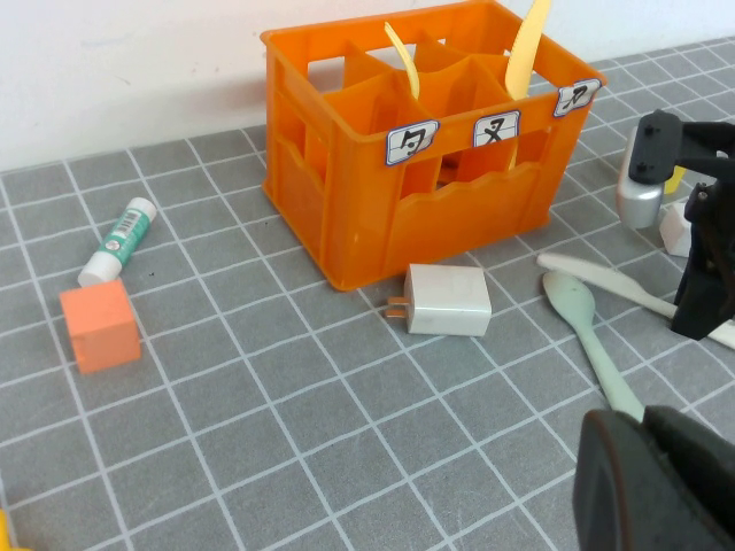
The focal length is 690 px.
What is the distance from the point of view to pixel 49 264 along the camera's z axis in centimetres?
48.7

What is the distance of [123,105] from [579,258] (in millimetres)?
389

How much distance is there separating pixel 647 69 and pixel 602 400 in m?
0.507

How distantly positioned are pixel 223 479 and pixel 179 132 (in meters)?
0.339

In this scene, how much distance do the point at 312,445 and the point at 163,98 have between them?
0.334 meters

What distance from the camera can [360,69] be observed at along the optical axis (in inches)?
19.89

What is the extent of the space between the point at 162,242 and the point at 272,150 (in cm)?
10.6

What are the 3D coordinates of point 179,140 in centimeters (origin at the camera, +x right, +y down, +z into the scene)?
(-16.0, -12.6, 60.7)

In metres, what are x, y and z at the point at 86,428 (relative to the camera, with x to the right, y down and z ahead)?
(-0.159, 0.083, 0.401)

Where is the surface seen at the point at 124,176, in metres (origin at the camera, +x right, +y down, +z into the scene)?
(-0.193, -0.088, 0.563)

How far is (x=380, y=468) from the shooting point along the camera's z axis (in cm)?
40.3

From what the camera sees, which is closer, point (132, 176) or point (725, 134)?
point (725, 134)

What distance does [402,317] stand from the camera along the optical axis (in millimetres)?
487

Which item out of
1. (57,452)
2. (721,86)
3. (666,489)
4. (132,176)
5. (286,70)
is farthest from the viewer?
(721,86)

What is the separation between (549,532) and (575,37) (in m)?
0.574

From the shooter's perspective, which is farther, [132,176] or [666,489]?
[132,176]

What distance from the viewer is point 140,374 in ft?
1.413

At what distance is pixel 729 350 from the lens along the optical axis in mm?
496

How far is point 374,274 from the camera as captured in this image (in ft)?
1.659

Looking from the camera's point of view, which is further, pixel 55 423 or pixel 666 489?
pixel 55 423

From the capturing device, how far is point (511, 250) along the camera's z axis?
1.813ft

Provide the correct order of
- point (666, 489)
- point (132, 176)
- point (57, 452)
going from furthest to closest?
1. point (132, 176)
2. point (57, 452)
3. point (666, 489)

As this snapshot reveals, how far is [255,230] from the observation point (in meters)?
0.536
